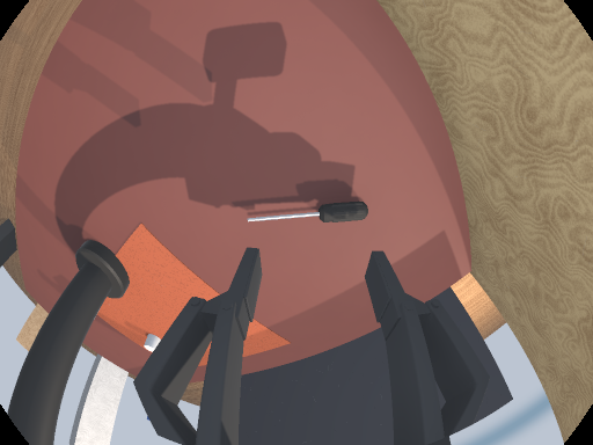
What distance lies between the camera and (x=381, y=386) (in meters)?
0.439

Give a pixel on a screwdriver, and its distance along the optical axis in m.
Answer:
(329,212), 0.173 m

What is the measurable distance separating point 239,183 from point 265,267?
3.64 inches

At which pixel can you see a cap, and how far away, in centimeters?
(152, 342), 28.3 centimeters

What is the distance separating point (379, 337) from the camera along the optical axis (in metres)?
0.560

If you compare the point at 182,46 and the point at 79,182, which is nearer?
the point at 182,46

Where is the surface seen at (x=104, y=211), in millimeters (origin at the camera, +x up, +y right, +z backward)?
(12, -210, -171)

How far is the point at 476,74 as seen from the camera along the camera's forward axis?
0.250ft

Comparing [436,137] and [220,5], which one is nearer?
[220,5]

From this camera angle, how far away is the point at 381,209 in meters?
0.191

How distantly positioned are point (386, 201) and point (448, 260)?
15.0cm

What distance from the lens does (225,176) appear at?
0.547 ft

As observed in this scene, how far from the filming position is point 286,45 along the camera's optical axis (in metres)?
0.117

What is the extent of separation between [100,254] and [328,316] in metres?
0.307

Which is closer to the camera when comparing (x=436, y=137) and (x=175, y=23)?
(x=175, y=23)

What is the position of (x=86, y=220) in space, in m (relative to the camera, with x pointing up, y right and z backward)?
(0.002, -0.256, -0.174)

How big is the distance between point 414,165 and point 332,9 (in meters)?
0.147

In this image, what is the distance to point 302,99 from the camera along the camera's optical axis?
0.458 feet

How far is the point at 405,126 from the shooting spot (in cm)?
15.2
